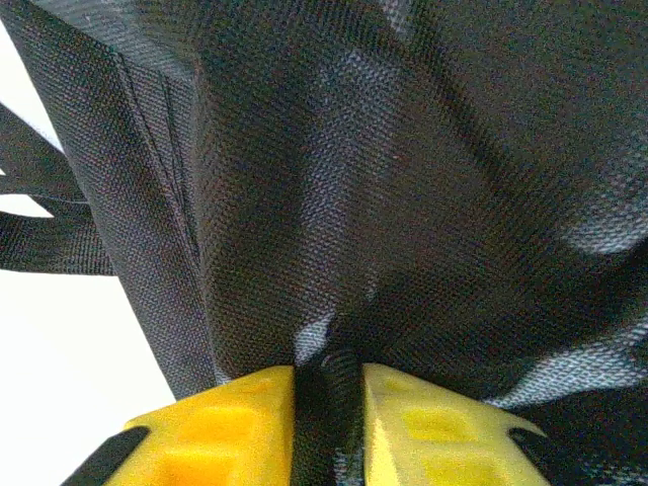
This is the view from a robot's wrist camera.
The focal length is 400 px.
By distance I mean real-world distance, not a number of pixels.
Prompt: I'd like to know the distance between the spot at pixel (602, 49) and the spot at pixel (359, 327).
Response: Roughly 0.065 m in a straight line.

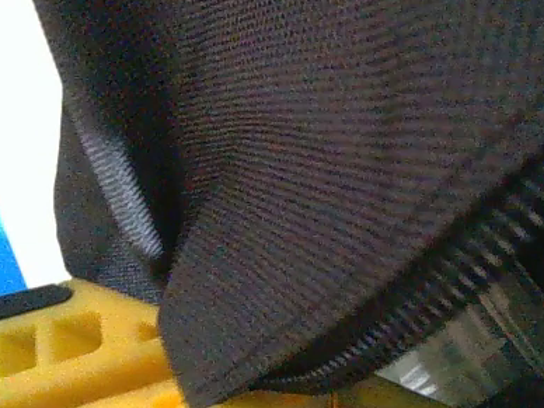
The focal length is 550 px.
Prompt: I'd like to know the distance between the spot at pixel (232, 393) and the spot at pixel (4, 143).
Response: Roughly 0.684 m in a straight line.

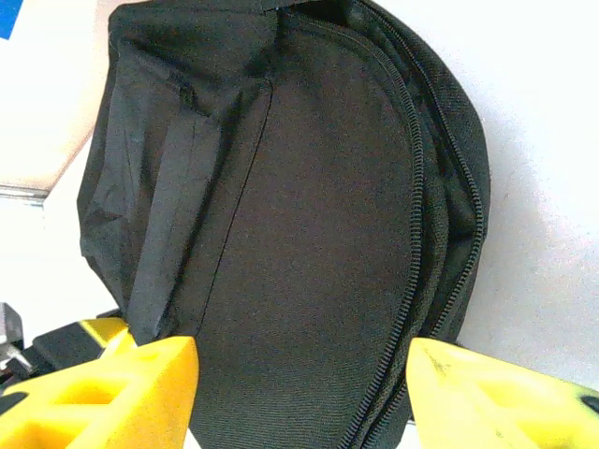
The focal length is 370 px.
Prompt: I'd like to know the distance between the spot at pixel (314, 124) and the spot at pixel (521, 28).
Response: Roughly 0.123 m in a straight line.

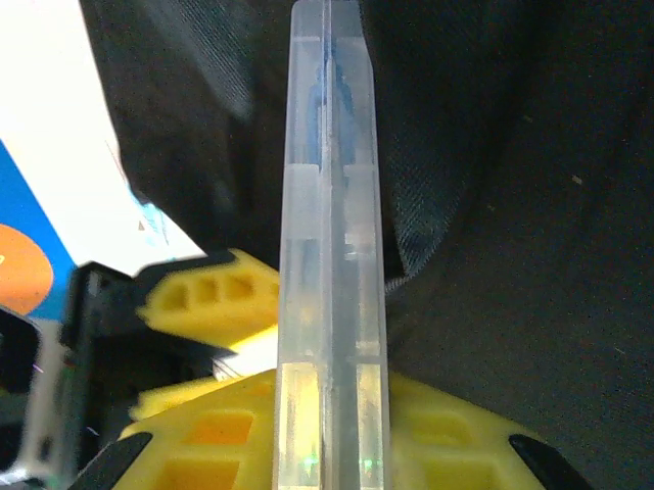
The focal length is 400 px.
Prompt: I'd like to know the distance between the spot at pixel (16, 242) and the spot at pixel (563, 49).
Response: Roughly 0.751 m in a straight line.

